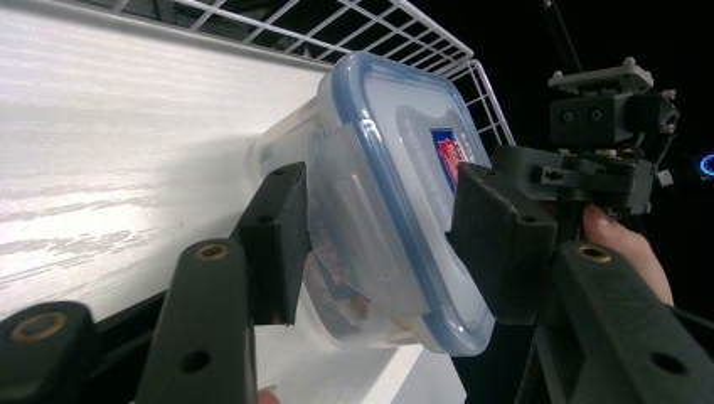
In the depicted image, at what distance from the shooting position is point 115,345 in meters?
0.062

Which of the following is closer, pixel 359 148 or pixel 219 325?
pixel 219 325

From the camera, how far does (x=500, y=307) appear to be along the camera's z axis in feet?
0.278

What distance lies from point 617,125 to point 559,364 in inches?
8.22

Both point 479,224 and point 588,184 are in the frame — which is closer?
point 479,224

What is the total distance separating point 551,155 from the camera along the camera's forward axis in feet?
0.566

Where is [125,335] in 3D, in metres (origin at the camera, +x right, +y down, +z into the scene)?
(-0.041, 0.024, 0.064)

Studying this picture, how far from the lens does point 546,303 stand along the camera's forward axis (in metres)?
0.073

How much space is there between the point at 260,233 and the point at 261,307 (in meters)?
0.018

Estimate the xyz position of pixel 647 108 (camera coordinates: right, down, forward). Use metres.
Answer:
(0.174, -0.055, 0.215)

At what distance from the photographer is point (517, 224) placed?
7.5 centimetres

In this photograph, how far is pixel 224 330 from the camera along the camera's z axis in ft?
0.174

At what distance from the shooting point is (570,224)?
7.77 inches

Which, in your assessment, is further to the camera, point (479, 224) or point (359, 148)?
point (359, 148)

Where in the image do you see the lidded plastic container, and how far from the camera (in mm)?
(396,194), 120 mm

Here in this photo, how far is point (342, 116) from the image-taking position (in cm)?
12.5

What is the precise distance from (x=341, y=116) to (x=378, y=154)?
0.019 metres
